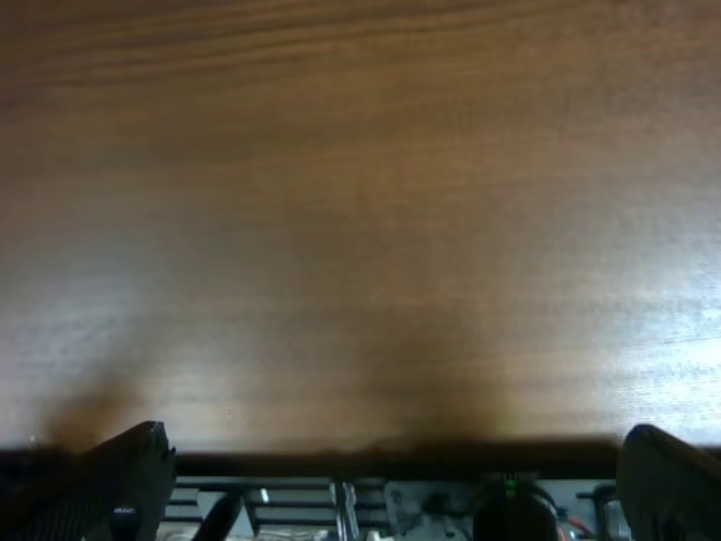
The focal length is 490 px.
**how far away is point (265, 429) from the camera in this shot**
0.430 m.

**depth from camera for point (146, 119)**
0.359 m.

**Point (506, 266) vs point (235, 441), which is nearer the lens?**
Point (506, 266).

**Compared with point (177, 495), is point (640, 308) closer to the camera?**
Yes.

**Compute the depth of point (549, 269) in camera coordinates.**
0.331 m.

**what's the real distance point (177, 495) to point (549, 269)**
0.380 m.

